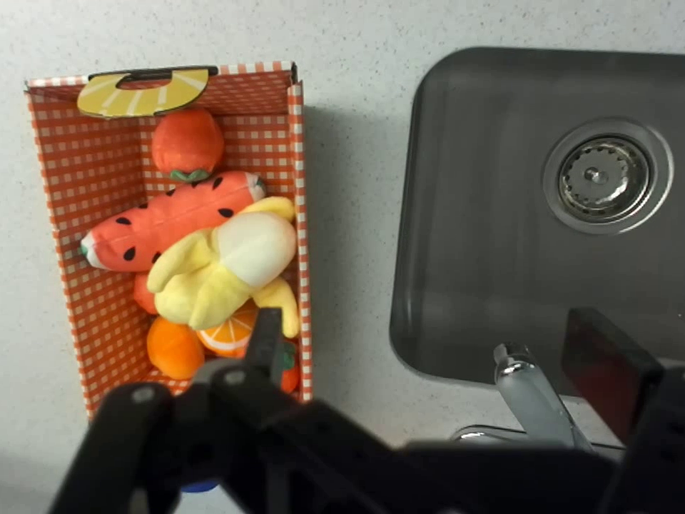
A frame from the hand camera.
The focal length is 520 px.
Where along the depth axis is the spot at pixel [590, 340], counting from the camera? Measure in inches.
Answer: 5.8
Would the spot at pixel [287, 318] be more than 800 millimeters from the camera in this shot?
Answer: nope
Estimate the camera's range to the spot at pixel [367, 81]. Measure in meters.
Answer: 0.386
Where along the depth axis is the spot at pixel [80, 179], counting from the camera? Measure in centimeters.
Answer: 36.9
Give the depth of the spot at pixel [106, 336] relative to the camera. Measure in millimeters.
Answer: 405
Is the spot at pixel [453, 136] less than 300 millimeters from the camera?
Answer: nope
